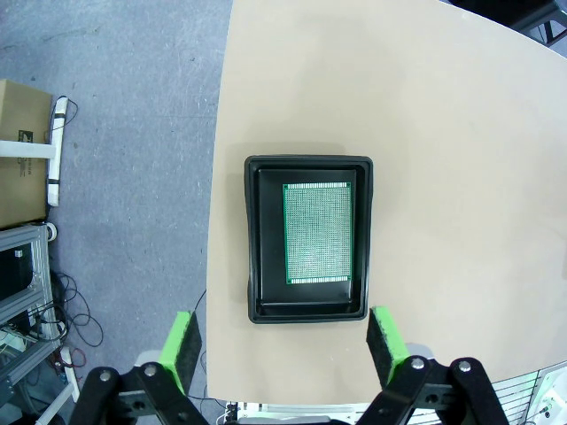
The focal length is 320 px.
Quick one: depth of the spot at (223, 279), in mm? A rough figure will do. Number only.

378

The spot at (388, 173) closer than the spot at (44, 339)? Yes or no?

yes

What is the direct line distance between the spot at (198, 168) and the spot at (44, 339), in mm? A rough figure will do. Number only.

1090

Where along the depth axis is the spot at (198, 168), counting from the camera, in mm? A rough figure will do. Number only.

1209

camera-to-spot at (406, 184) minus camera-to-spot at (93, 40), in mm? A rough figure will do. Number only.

-736

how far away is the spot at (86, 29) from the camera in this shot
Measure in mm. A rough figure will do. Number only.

1096

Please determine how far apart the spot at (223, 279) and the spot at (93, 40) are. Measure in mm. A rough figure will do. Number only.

1384

